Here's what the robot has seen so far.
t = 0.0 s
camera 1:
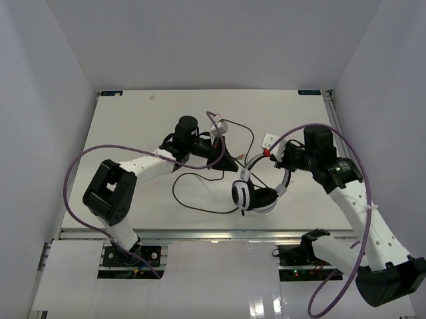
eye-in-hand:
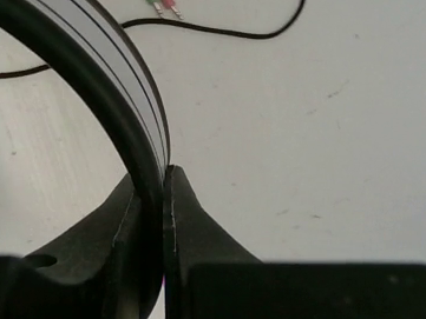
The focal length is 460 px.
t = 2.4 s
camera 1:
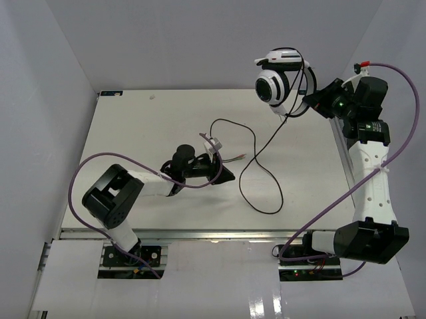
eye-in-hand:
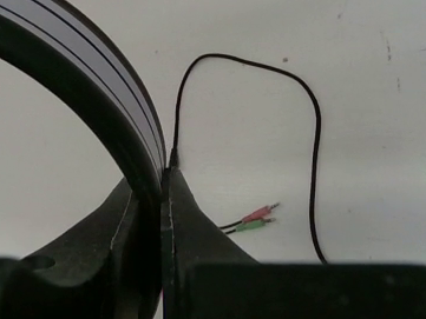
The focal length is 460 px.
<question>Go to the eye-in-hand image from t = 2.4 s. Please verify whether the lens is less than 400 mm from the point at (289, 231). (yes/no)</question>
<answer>No</answer>
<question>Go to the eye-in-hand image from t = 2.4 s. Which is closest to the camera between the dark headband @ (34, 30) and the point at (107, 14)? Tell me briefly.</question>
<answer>The dark headband @ (34, 30).</answer>
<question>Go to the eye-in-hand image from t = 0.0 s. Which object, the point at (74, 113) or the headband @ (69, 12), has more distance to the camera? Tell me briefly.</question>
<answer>The point at (74, 113) is the farther one.</answer>
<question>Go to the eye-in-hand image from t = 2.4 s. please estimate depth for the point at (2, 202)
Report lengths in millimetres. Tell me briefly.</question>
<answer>Approximately 832 mm.</answer>
